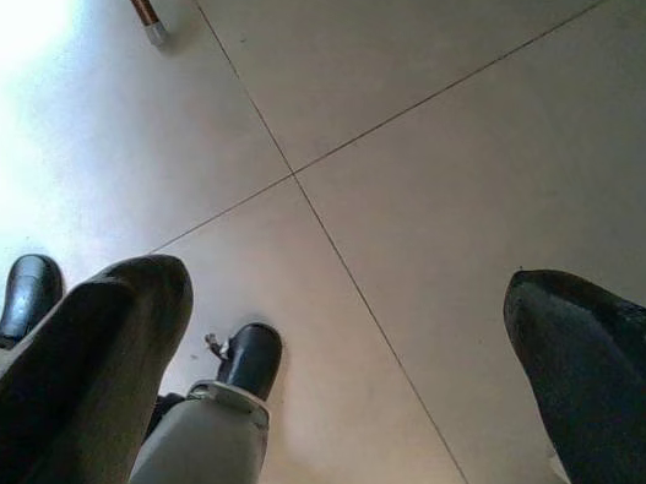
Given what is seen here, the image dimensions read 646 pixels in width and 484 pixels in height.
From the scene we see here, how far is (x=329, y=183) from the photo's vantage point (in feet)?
2.135

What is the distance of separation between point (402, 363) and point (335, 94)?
36.2 centimetres

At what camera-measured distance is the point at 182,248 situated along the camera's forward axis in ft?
2.107

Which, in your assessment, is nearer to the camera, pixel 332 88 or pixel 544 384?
pixel 544 384

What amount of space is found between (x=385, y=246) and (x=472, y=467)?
0.306 metres

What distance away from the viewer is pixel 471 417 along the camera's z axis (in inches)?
25.39

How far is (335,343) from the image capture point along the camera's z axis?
643mm

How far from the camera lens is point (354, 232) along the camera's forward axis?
2.130ft

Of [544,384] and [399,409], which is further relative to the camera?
[399,409]

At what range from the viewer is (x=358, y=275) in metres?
0.647

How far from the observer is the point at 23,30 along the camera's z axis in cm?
64.4

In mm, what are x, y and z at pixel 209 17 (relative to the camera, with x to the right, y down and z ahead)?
(-151, -297, 649)

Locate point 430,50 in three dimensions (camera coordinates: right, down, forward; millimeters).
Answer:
(143, -254, 660)

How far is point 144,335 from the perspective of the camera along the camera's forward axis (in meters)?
0.077

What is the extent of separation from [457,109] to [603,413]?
0.638m

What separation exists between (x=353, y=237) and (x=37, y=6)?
0.521 m

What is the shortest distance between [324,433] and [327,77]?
464 millimetres

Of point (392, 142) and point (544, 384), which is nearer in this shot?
point (544, 384)

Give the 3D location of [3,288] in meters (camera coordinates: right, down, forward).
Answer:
(-0.421, 0.061, 0.636)

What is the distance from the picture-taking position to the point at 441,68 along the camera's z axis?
66.1cm

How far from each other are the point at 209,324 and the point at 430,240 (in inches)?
12.18
